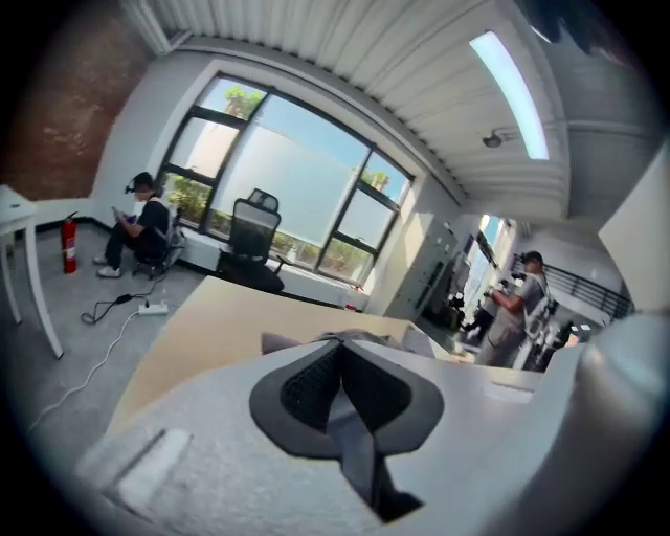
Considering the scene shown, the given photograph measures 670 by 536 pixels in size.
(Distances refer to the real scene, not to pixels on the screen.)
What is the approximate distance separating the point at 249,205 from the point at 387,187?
205.2 centimetres

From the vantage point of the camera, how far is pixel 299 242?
219.7cm

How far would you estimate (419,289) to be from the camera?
7.151 feet

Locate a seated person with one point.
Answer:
[142,224]

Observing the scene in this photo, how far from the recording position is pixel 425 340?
2.153ft

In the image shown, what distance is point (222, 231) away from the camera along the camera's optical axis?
5.917 ft

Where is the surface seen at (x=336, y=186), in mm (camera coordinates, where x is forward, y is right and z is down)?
(2099, -10, -1097)

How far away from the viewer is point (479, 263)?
405.3cm

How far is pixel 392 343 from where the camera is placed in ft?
1.46

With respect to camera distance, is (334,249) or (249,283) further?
(334,249)

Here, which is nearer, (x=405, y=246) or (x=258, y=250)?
(x=258, y=250)

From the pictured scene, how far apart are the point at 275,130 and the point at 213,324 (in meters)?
2.36

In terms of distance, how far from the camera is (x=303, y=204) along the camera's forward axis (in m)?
2.04

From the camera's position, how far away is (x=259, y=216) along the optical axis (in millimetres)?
1409

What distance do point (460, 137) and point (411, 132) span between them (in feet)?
2.20

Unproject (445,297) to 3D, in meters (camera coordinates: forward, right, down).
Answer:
(2.686, 2.098, 0.651)

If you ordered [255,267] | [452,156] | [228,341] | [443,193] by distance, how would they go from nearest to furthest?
1. [228,341]
2. [255,267]
3. [452,156]
4. [443,193]

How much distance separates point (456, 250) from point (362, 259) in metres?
2.15

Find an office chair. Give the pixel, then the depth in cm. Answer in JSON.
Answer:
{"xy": [251, 224], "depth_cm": 137.1}
